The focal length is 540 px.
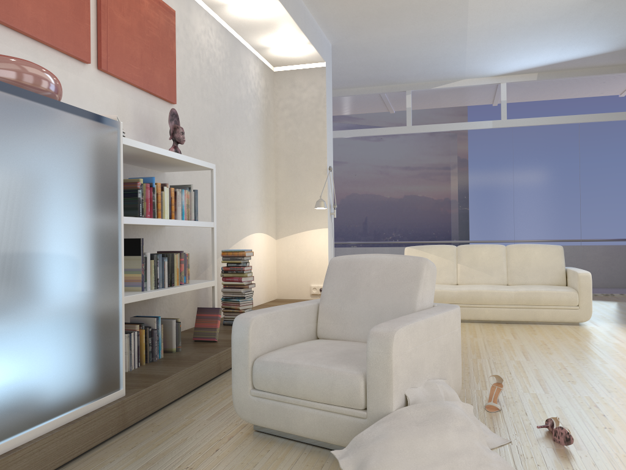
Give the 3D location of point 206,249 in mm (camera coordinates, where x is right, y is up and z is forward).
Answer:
(-1022, -138, 5192)

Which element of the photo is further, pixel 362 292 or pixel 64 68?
pixel 64 68

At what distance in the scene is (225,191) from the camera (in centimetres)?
564

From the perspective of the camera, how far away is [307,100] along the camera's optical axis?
23.2ft

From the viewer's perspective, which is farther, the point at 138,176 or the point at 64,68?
the point at 138,176

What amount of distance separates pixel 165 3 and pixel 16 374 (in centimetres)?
340

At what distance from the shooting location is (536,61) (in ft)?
26.8

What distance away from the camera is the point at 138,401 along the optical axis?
2.82 meters

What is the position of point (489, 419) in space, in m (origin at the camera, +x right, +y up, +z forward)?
(0.92, -0.96, 2.82)

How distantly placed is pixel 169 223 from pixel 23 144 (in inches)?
60.8

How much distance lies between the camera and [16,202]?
6.89 ft

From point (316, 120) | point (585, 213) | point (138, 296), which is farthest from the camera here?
point (585, 213)

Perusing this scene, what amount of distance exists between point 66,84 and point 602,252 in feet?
26.5

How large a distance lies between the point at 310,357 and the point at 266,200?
4.44 meters

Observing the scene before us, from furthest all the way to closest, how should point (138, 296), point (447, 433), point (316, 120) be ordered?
point (316, 120) > point (138, 296) > point (447, 433)

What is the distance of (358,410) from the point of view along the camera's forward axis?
7.64 feet

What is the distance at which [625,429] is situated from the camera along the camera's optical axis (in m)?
2.65

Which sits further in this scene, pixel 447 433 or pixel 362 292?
pixel 362 292

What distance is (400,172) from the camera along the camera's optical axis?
49.5 ft

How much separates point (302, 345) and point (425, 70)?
22.1 feet

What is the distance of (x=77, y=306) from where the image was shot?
95.6 inches

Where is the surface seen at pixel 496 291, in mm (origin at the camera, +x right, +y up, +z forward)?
(2003, -618, 5929)

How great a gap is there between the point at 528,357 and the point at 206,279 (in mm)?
2916
